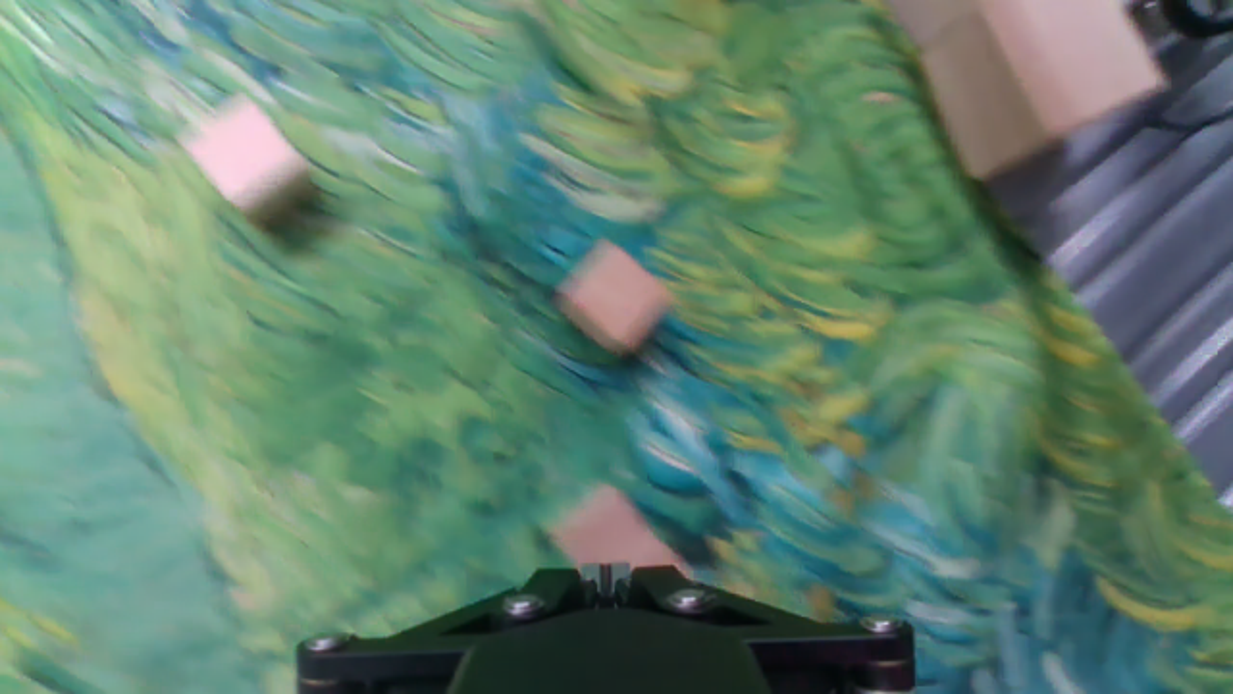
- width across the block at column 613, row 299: 0.033 m
